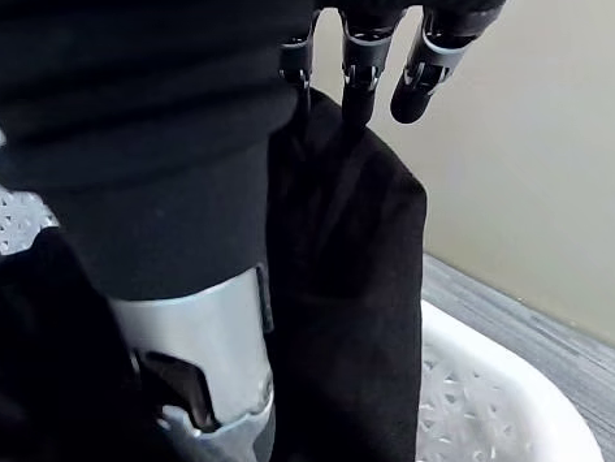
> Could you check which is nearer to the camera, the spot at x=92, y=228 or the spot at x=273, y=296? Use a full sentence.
Of the spot at x=92, y=228 and the spot at x=273, y=296, the shallower in depth is the spot at x=92, y=228.
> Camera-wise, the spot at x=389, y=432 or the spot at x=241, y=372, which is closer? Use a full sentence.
Of the spot at x=389, y=432 and the spot at x=241, y=372, the shallower in depth is the spot at x=241, y=372.
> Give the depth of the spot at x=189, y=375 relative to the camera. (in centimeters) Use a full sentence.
By my estimate, the spot at x=189, y=375 is 6.9 cm from the camera.
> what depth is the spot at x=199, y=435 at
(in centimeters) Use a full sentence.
The camera's distance to the spot at x=199, y=435 comes out to 7.5 cm.
